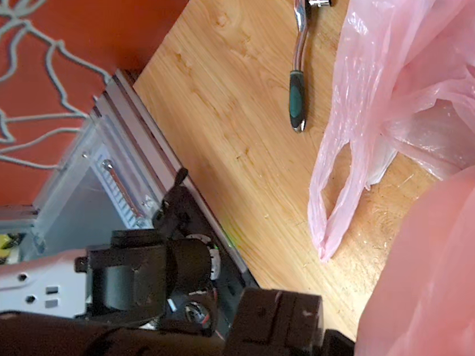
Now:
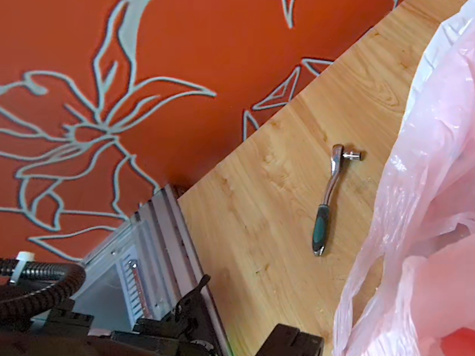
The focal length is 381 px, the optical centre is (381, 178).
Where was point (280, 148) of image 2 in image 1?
[233, 4]
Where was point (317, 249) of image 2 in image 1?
[296, 124]
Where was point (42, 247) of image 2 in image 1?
[4, 161]
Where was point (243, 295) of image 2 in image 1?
[229, 183]
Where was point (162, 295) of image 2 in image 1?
[147, 193]
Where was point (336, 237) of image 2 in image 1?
[317, 107]
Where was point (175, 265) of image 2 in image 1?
[151, 159]
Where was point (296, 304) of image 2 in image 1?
[286, 186]
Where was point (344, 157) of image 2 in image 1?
[310, 5]
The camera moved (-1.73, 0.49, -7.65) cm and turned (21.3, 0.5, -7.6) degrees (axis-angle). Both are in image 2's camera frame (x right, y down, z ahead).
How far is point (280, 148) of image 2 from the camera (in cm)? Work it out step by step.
Same point in image 1: (233, 4)
Lens distortion: small, but non-square pixels can throw off triangulation
Depth by eye ≈ 62.1 cm
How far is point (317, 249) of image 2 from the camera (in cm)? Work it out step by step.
Same point in image 1: (296, 124)
Lens distortion: small, but non-square pixels can throw off triangulation
Depth by eye ≈ 50.3 cm
